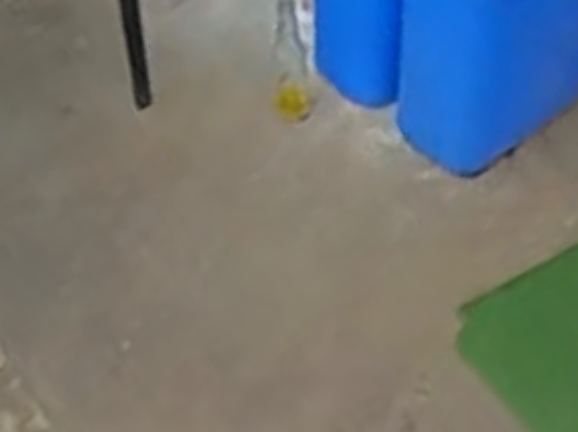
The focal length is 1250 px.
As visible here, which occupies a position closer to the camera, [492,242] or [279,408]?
[279,408]

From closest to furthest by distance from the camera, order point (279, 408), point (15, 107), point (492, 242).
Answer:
1. point (279, 408)
2. point (492, 242)
3. point (15, 107)

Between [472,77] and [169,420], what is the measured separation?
2.065 feet

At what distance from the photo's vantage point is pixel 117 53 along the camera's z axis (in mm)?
1970

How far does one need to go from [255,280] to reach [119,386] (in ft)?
0.771

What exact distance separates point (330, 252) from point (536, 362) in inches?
13.12

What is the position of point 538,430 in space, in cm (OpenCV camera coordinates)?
(31.1, 26.7, 155.9)

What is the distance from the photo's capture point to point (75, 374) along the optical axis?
5.552ft

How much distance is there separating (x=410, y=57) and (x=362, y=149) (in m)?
0.175

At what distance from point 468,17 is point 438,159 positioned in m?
0.250

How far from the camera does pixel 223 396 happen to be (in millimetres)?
1640

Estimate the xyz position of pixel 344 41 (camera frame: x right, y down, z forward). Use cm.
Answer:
(8.5, -26.9, 191.8)

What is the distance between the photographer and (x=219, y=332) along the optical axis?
169.0cm

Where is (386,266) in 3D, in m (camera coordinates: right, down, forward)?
(0.137, 0.070, 1.757)

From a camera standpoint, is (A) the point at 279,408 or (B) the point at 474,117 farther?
(B) the point at 474,117

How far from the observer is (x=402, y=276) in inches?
68.70

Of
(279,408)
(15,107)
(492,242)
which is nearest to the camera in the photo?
(279,408)

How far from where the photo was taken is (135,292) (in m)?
1.754

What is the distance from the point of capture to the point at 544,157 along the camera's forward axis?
1.872m

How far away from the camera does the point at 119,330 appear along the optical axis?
5.645 feet

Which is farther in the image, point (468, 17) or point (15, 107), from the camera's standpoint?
point (15, 107)

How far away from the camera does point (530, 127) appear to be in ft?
5.992

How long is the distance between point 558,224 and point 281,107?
1.501ft
